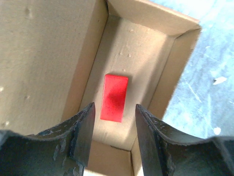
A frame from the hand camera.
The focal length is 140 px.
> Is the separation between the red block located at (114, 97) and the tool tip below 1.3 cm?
No.
